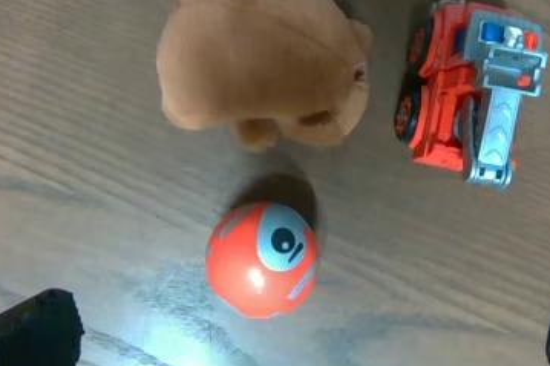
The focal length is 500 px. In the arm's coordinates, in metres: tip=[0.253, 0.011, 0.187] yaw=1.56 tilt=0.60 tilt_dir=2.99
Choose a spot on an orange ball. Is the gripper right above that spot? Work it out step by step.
Orange ball: at (261, 258)
Spot straight below the gripper: (275, 252)
Error right in the image ≈ -0.006 m
Error up in the image ≈ -0.002 m
Image right, in the arm's axes = (cos(yaw), sin(yaw)) = (cos(1.56), sin(1.56)) = (0.011, 1.000)
Image up, in the arm's axes = (-sin(yaw), cos(yaw)) = (-1.000, 0.011)
Move = error right · image right + error up · image up = -0.006 · (0.011, 1.000) + (-0.002) · (-1.000, 0.011) = (0.002, -0.006) m
New position = tip + move = (0.253, 0.011) + (0.002, -0.006) = (0.255, 0.005) m
Distance to move = √(0.002² + (-0.006)²) = 0.006 m
Lined up (within 0.02 m)? 0.006 < 0.02, so yes
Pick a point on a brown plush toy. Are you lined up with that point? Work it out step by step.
Brown plush toy: at (264, 48)
Spot straight below the gripper: (275, 252)
Error right in the image ≈ -0.007 m
Error up in the image ≈ 0.090 m
Image right, in the arm's axes = (cos(yaw), sin(yaw)) = (cos(1.56), sin(1.56)) = (0.011, 1.000)
Image up, in the arm's axes = (-sin(yaw), cos(yaw)) = (-1.000, 0.011)
Move = error right · image right + error up · image up = -0.007 · (0.011, 1.000) + 0.090 · (-1.000, 0.011) = (-0.090, -0.006) m
New position = tip + move = (0.253, 0.011) + (-0.090, -0.006) = (0.163, 0.005) m
Distance to move = √((-0.090)² + (-0.006)²) = 0.090 m
Lined up (within 0.02 m)? 0.090 ≥ 0.02, so no
